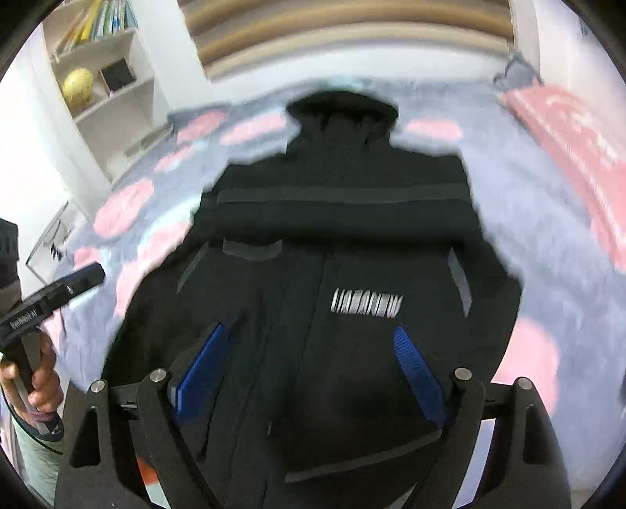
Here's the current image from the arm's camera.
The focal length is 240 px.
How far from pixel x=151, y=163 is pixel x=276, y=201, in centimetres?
Around 86.1 cm.
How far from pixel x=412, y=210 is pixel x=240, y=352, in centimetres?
Around 25.8 cm.
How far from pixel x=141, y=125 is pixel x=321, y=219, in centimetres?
Around 141.0 cm.
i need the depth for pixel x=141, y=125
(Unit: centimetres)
Roughly 97.5 cm.
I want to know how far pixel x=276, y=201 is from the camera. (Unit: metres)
Depth: 0.338 m.
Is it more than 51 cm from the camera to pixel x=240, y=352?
Nope.
